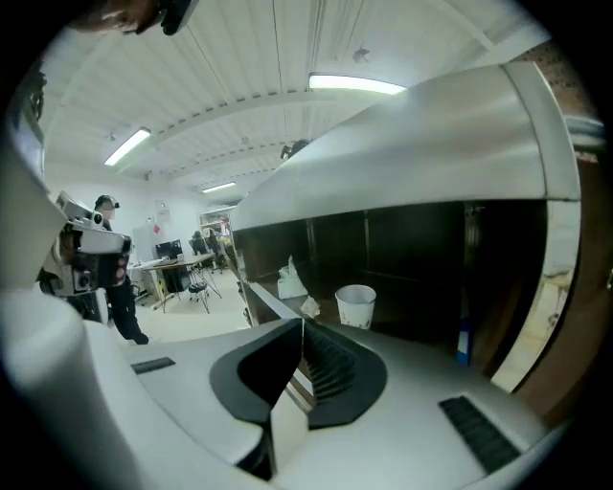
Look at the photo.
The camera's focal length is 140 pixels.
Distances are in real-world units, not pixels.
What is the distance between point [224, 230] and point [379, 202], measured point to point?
Approx. 429.0 centimeters
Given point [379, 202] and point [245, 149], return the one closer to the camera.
Point [379, 202]
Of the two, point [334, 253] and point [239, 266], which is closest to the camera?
Point [239, 266]
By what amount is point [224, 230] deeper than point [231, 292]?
Approx. 152.8 centimeters
